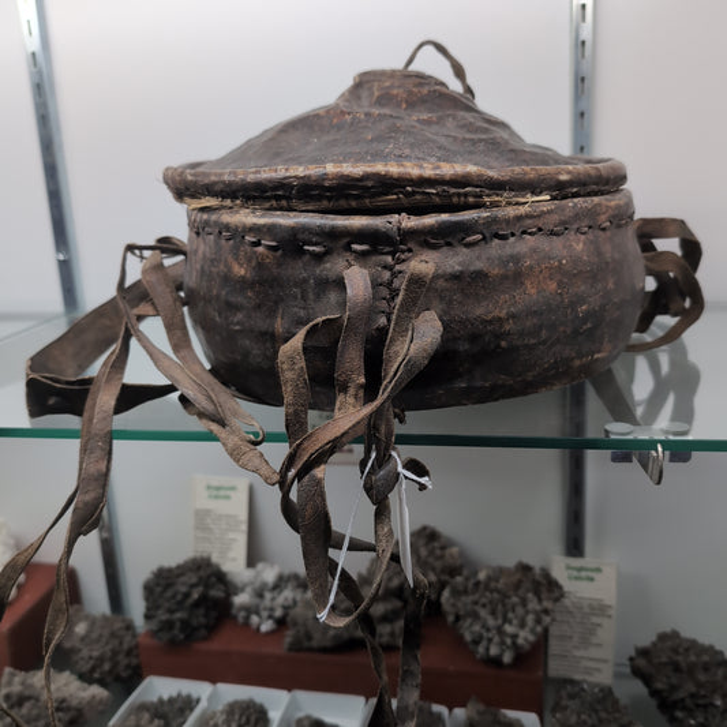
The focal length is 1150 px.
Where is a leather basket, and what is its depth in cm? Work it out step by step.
Position in the image: (393, 216)
Edge pixels: (193, 228), (692, 236)
Size in the image = √((692 − 193)² + (236 − 228)²) = 499 px
Real size ≈ 31.6 cm
Depth = focal length × real size / size in the image = 1150 × 31.6 / 499 = 72.8 cm
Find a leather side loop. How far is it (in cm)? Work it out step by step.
Position in the image: (669, 280)
Edge pixels: (664, 344), (670, 218)
Size in the image = √((670 − 664)² + (344 − 218)²) = 126 px
Real size ≈ 9.8 cm
Depth = focal length × real size / size in the image = 1150 × 9.8 / 126 = 89.4 cm
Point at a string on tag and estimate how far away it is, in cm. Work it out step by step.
Position in the image: (345, 543)
Edge pixels: (322, 621), (374, 450)
Size in the image = √((374 − 322)² + (621 − 450)²) = 179 px
Real size ≈ 10.2 cm
Depth = focal length × real size / size in the image = 1150 × 10.2 / 179 = 65.5 cm
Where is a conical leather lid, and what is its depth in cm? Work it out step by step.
Position in the image: (389, 156)
Edge pixels: (168, 168), (618, 164)
Size in the image = √((618 − 168)² + (168 − 164)²) = 450 px
Real size ≈ 29.0 cm
Depth = focal length × real size / size in the image = 1150 × 29.0 / 450 = 74.1 cm
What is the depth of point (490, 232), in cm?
70.5
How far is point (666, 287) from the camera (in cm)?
90.7
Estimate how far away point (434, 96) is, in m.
0.788
